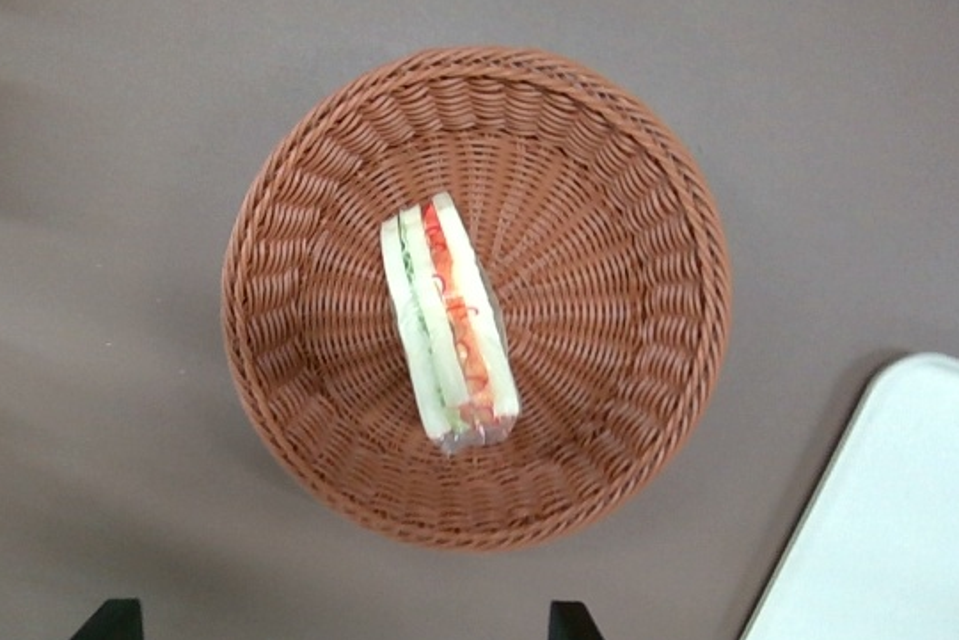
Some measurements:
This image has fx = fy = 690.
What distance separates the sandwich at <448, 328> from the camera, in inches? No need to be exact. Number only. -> 14
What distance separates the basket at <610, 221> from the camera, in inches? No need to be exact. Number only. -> 17
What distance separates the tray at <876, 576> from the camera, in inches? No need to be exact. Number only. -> 19
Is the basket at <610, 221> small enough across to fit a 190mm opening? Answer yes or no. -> no
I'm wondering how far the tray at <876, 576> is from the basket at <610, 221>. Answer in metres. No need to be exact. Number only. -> 0.32
